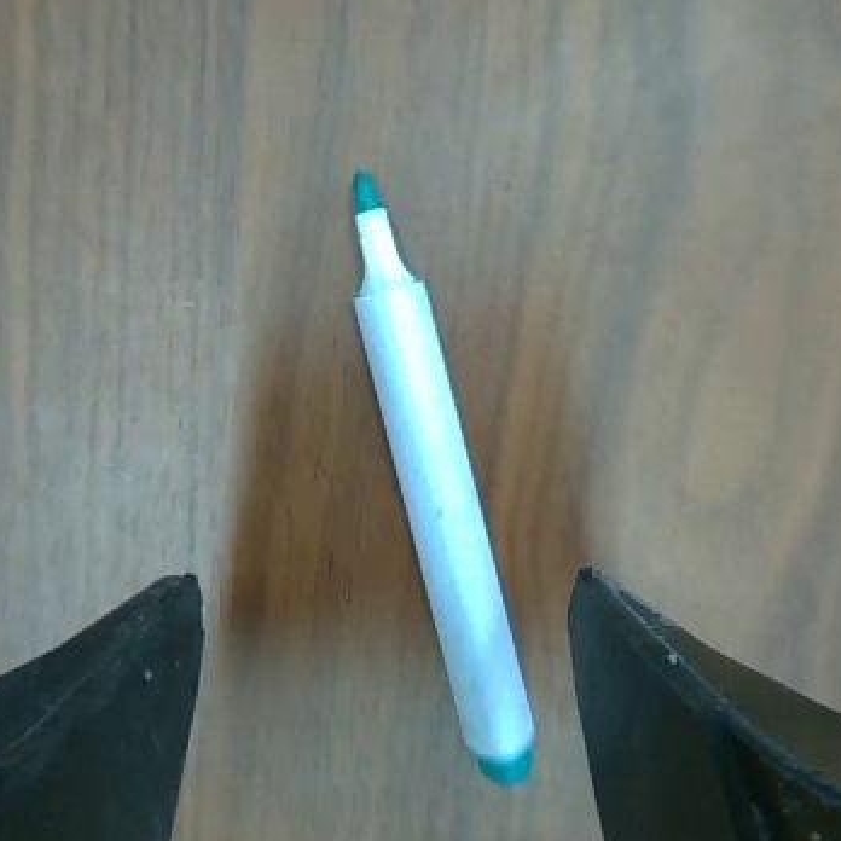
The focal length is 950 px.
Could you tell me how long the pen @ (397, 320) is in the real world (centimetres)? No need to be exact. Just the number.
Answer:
11
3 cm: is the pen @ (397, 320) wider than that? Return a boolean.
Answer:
False
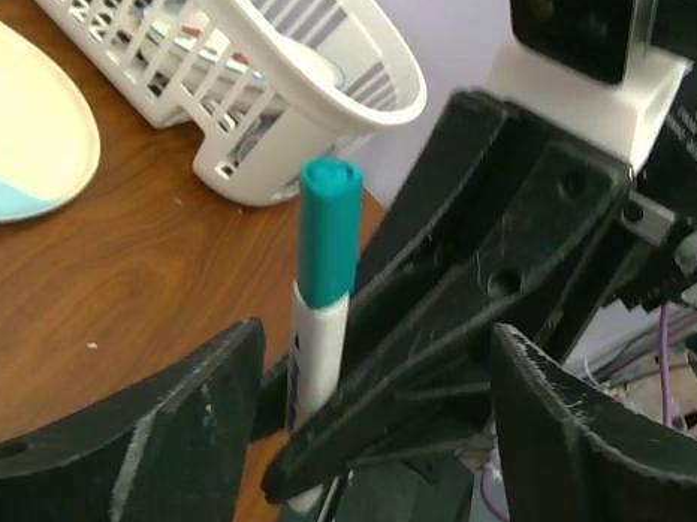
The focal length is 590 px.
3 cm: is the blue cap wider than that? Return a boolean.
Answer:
False
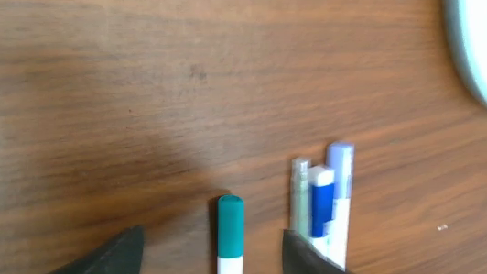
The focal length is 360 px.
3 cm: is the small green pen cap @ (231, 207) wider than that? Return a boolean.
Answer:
False
